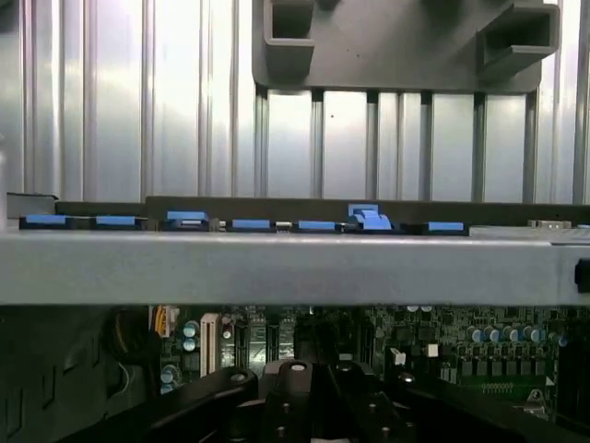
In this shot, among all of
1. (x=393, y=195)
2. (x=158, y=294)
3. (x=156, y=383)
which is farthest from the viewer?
(x=393, y=195)

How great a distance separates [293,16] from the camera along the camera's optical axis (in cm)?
21.5

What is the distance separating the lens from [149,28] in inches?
9.76

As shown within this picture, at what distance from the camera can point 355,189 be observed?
25.9 centimetres

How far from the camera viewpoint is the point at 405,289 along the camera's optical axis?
0.297 ft

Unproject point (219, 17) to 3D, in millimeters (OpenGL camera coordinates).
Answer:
(-52, 145, -251)

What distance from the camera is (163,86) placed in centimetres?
24.9

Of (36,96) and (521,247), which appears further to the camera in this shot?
(36,96)

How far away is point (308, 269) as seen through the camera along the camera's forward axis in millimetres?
89

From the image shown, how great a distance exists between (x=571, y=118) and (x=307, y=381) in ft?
0.951

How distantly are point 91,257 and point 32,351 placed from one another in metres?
0.067

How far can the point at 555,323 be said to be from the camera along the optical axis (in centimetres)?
24.9

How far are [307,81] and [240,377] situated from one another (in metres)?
0.207

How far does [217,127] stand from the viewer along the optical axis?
252 millimetres

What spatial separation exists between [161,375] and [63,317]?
10.6 cm

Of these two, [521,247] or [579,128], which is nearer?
[521,247]

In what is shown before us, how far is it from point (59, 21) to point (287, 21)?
0.159 metres

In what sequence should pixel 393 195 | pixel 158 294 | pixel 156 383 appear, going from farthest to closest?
pixel 393 195 → pixel 156 383 → pixel 158 294

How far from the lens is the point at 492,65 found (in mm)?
237

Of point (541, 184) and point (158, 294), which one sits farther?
point (541, 184)

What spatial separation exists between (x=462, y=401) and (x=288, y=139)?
7.93 inches

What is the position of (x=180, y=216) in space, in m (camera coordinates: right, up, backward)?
(-0.034, 0.003, -0.110)

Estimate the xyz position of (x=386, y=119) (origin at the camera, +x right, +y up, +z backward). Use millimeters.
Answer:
(66, 76, -260)
